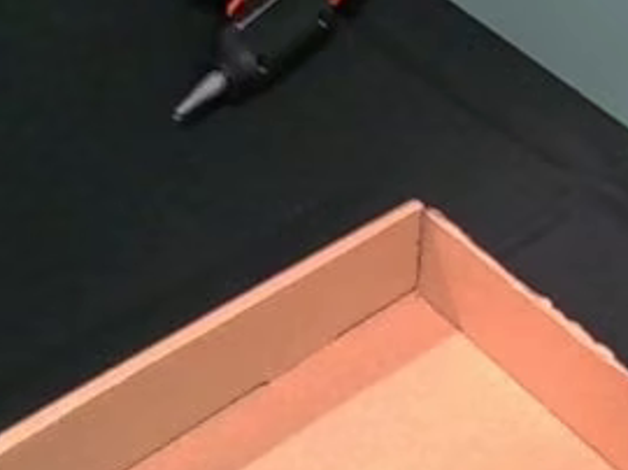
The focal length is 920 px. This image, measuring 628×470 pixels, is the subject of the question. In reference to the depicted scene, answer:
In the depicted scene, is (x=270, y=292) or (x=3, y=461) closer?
(x=3, y=461)

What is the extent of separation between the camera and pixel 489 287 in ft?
0.95

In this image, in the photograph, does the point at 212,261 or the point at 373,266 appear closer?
the point at 373,266

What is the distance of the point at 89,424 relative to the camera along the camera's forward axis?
0.26m

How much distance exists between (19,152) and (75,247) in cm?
5.8

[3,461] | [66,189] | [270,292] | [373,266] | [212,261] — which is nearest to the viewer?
[3,461]

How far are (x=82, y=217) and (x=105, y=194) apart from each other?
1.4 centimetres

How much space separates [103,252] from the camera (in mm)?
342

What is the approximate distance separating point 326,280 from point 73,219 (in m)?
0.11

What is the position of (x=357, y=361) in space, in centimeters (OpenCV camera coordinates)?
(1.5, 4.2, 30.4)

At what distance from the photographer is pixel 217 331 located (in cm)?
26.9

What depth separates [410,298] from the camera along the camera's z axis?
0.32 metres

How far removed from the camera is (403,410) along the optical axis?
0.29m

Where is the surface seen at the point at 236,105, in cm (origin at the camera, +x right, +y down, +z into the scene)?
(-3.1, -5.3, 40.0)

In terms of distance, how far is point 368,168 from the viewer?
374 mm

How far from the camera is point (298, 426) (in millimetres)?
286

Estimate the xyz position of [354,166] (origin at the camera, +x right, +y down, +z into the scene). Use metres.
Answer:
(0.017, -0.027, 0.375)

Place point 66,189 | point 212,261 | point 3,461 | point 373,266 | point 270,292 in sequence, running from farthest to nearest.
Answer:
1. point 66,189
2. point 212,261
3. point 373,266
4. point 270,292
5. point 3,461

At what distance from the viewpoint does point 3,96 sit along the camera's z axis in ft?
1.32

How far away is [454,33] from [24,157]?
198 millimetres

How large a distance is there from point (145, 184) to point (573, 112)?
183mm

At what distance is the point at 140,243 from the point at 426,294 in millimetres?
107

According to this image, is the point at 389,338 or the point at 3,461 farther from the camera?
the point at 389,338
